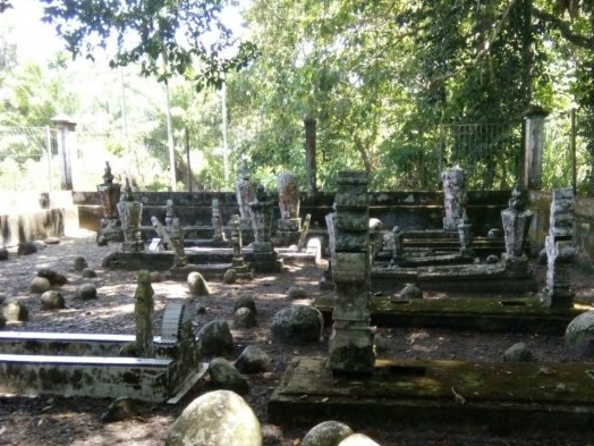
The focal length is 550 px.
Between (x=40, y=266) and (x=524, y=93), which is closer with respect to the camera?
(x=40, y=266)

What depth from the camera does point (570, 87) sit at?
13.6 metres

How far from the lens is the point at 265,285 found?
9047 mm

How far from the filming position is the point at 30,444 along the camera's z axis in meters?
3.72

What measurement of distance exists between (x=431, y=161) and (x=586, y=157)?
4743 millimetres

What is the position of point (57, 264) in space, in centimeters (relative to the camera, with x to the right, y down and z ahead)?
(-465, 81, 1085)

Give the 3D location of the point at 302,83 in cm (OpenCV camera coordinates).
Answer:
(13, -357, 1417)

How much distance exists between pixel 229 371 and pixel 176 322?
0.60 metres

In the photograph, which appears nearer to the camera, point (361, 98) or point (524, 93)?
point (524, 93)

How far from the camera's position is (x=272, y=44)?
16414 mm

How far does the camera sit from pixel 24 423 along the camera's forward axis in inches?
158

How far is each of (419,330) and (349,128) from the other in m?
11.5

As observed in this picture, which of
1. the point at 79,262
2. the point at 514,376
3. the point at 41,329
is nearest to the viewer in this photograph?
the point at 514,376

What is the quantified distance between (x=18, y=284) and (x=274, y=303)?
4421 mm

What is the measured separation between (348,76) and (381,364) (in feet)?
35.7

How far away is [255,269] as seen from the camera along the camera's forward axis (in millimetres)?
10061

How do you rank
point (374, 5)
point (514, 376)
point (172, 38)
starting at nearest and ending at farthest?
point (514, 376) → point (172, 38) → point (374, 5)

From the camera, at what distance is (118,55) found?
812 cm

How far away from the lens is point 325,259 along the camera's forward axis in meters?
11.5

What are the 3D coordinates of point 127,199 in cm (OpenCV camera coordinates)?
(-328, -46, 1080)

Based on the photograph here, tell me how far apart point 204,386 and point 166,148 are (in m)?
24.6

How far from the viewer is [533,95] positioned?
14.5 metres

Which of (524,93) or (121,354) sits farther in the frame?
(524,93)
